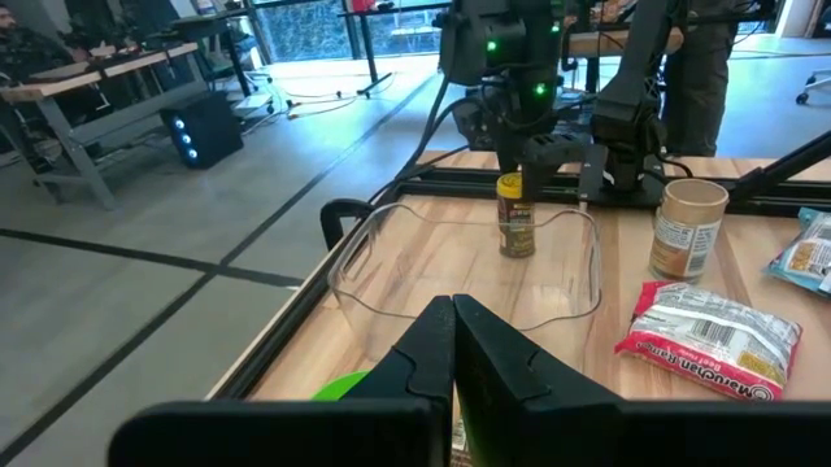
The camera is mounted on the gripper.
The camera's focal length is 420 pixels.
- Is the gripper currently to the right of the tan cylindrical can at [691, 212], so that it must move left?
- nope
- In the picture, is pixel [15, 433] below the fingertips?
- Yep.
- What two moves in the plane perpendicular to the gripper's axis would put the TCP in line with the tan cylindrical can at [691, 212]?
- It's 10.8in to the right and 2.7in down.
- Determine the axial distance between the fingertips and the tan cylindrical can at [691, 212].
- 12.7in in the pointing direction.
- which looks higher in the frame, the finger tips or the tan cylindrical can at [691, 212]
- The tan cylindrical can at [691, 212] is higher in the frame.
